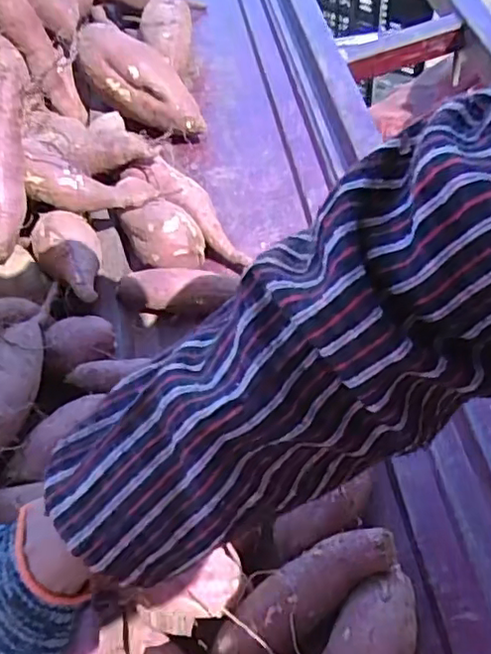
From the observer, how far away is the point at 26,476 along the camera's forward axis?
0.423 metres

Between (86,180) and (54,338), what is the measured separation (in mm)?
162

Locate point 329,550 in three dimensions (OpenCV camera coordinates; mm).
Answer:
(53, 141, 379)

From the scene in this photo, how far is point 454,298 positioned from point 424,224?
1.18 inches

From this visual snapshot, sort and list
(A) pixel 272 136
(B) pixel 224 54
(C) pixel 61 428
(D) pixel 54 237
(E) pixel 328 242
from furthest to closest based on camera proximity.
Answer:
(B) pixel 224 54, (A) pixel 272 136, (D) pixel 54 237, (C) pixel 61 428, (E) pixel 328 242

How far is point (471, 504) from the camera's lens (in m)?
0.416

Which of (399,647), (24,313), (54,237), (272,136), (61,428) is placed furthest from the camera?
(272,136)

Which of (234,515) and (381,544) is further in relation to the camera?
(381,544)

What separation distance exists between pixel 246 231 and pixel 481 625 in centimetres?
41.9

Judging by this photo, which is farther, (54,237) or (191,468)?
(54,237)

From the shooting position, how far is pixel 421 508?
42.6 centimetres

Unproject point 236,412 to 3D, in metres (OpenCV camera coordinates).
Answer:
(-0.004, 0.037, 0.261)

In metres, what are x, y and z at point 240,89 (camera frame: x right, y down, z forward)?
(-0.007, -0.292, 0.781)

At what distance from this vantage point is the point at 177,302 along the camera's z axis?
0.556 m

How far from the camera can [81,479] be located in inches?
11.52

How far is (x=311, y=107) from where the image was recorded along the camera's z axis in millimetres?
704

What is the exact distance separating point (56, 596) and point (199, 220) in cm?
39.2

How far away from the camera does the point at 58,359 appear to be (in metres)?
0.489

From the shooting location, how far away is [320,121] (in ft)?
2.263

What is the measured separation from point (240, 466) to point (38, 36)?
625 mm

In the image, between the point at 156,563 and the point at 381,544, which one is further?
the point at 381,544

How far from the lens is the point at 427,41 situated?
71.5 cm

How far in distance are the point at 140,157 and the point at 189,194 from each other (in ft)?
0.202
